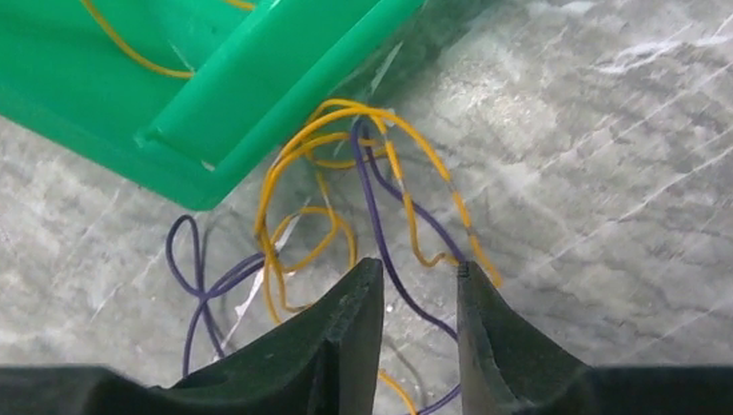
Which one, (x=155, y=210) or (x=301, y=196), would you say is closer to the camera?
(x=301, y=196)

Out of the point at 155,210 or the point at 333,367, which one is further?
the point at 155,210

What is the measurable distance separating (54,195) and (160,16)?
8.4 cm

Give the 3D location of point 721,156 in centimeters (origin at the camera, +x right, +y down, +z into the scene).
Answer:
(9.6, -1.4, 14.5)

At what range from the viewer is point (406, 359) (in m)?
0.18

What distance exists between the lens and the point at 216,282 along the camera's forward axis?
212 mm

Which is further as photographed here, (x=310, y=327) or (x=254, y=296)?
(x=254, y=296)

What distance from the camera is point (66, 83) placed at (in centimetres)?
15.4

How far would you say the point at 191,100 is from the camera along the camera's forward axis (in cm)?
15.7

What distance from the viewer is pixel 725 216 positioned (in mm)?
145

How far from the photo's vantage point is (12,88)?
0.464 feet

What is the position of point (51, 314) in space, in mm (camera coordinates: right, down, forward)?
(-122, 42, 244)

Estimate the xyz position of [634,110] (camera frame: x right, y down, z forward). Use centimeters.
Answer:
(7.5, -2.7, 15.4)

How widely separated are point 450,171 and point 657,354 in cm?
8.0

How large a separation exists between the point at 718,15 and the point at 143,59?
0.552 feet

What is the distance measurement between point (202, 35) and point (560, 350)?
0.17m

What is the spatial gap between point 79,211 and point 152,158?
0.303ft

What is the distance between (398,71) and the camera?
18.1 cm

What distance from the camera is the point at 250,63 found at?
15.3cm

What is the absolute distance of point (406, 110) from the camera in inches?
7.12

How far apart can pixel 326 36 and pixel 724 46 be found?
10.6 cm

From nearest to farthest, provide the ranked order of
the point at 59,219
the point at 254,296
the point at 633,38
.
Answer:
the point at 633,38 < the point at 254,296 < the point at 59,219

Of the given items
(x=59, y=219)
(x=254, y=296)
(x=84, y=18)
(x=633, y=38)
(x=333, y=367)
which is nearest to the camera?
(x=333, y=367)
